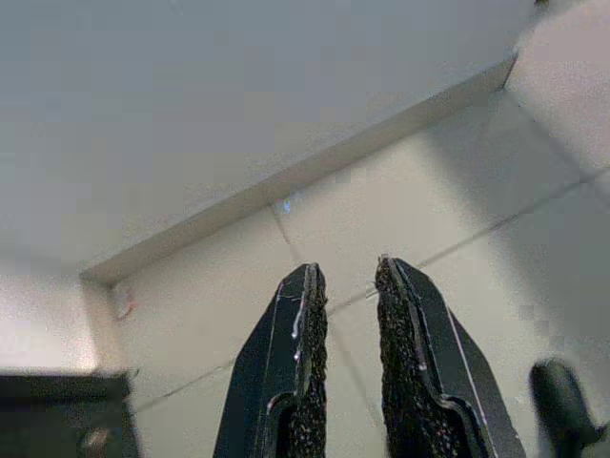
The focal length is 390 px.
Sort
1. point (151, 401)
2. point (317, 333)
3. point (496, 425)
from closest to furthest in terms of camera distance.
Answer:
point (496, 425) < point (317, 333) < point (151, 401)

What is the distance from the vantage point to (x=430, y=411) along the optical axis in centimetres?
6.5

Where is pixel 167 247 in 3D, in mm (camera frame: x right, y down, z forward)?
(-295, 41, 817)

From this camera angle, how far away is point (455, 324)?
77 millimetres

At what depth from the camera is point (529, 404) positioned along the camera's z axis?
59.3 cm

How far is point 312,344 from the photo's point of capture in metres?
0.081

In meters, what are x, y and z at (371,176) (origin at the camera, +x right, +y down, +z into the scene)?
(0.132, -0.109, 0.815)

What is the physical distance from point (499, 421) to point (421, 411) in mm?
12

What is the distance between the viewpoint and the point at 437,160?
0.805 metres

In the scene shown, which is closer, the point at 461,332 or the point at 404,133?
the point at 461,332

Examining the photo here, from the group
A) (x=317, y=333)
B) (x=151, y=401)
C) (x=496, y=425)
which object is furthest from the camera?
(x=151, y=401)

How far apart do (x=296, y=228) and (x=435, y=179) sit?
0.296 meters

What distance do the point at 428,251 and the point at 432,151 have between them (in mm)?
236

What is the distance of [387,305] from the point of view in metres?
0.094

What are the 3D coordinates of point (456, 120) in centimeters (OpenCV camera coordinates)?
(32.0, -23.2, 83.8)

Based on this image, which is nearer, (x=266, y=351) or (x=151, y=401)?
(x=266, y=351)

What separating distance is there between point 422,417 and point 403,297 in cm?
2.6

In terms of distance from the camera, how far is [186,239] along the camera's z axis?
818 mm

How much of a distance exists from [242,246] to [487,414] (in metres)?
0.768

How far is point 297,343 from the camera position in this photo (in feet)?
0.242

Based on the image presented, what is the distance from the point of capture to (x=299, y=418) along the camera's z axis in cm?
6.9

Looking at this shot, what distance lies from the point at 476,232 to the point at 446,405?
2.330 ft

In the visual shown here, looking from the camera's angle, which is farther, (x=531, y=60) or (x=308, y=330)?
(x=531, y=60)
